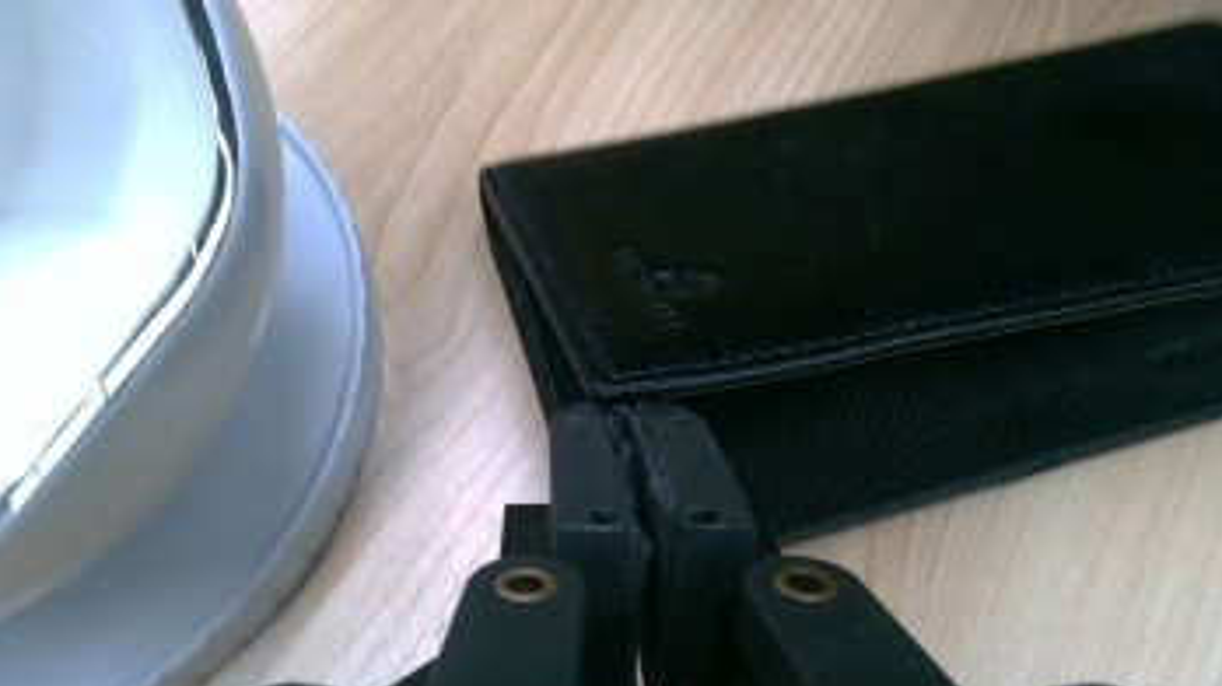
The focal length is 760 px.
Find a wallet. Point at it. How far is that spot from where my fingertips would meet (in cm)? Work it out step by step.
Where the fingertips would meet: pixel (612, 463), depth ≈ 11.2 cm
Wallet: pixel (936, 274), depth ≈ 11.7 cm
Forward = object depth − fingertip depth = 11.7 − 11.2 = 0.5 cm
Right of the fingertips ≈ 5.1 cm
Down from the fingertips ≈ -2.9 cm
Straight-line distance = √(forward² + right² + down²) = √(0.5² + 5.1² + (-2.9)²) = 5.9 cm
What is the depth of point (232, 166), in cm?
10.1
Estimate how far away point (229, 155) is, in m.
0.10
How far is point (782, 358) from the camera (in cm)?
10.4
